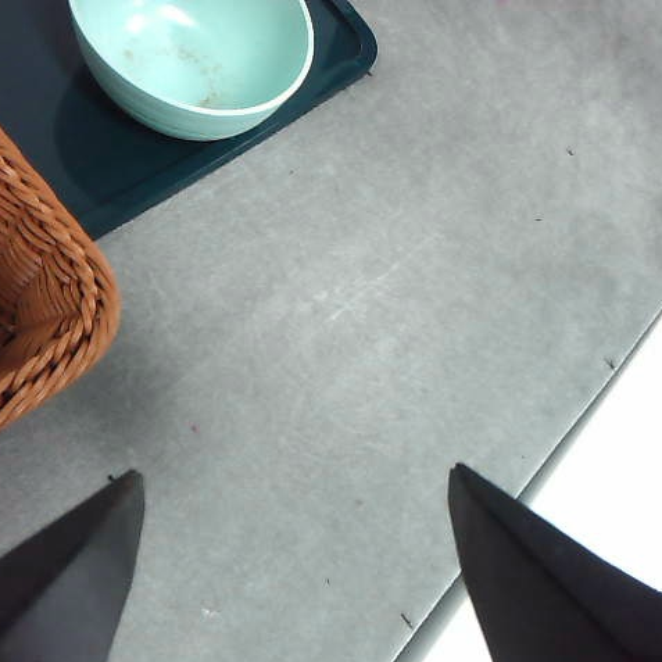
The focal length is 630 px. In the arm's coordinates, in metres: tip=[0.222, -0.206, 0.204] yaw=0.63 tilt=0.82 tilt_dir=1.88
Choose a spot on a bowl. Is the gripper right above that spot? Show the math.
Bowl: at (193, 63)
Spot straight below the gripper: (174, 554)
Offset right in the picture: about -0.010 m (as if seen from straight overhead; perspective puts the point's pixel right of the landing spot)
Offset up in the picture: about 0.262 m
Picture right, in the arm's axes = (cos(yaw), sin(yaw)) = (cos(0.63), sin(0.63)) = (0.808, 0.589)
Picture up, in the arm's axes = (-sin(yaw), cos(yaw)) = (-0.589, 0.808)
Move = offset right * picture right + offset up * picture up = -0.010 * (0.808, 0.589) + 0.262 * (-0.589, 0.808) = (-0.162, 0.206) m
Goal = tip + move = (0.222, -0.206) + (-0.162, 0.206) = (0.060, 0.000) m
Distance to move = sqrt((-0.162)^2 + 0.206^2) = 0.262 m
Lined up (within 0.02 m)? 0.262 >= 0.02, so no
